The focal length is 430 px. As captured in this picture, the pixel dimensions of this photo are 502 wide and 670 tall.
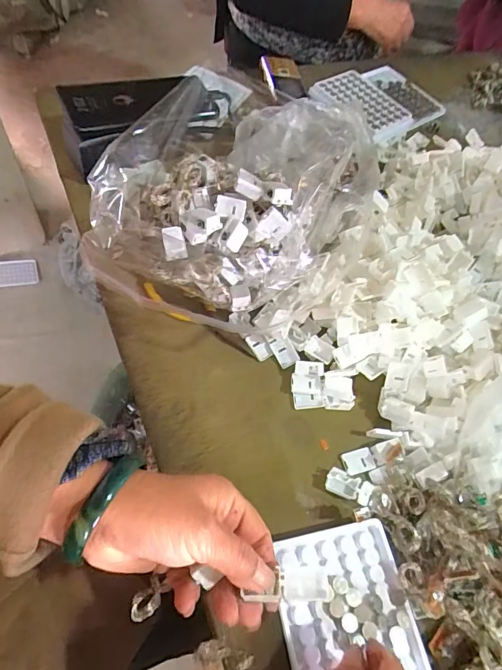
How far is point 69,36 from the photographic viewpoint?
59.61 inches

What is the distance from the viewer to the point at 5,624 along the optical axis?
0.303 meters

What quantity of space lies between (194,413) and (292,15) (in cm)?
78.0

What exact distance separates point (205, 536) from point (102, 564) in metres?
0.067

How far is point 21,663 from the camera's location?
297 mm

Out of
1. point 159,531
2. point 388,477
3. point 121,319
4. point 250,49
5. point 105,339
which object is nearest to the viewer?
point 159,531

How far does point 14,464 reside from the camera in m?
0.232

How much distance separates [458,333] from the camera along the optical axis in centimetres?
38.8

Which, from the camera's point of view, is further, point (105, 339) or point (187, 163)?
point (105, 339)

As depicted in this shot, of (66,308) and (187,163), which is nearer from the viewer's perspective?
(187,163)

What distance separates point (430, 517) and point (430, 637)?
0.270 ft

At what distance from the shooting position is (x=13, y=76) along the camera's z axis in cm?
143.5

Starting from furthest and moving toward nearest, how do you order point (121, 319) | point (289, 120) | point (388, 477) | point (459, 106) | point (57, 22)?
point (57, 22) → point (459, 106) → point (289, 120) → point (121, 319) → point (388, 477)

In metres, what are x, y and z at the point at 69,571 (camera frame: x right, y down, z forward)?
(-0.171, 0.223, 0.406)

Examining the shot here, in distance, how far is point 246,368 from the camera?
0.405m

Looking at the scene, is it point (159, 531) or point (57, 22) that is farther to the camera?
point (57, 22)

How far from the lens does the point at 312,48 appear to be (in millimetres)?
817

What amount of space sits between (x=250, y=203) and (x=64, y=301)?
3.011 ft

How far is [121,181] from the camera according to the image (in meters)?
0.336

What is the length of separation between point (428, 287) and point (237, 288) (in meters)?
0.178

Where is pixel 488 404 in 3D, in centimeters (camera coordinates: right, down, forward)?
(18.7, 5.5, 34.0)

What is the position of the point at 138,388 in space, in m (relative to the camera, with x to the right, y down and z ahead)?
(-0.099, 0.047, 0.377)

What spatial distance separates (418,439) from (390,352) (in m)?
0.080
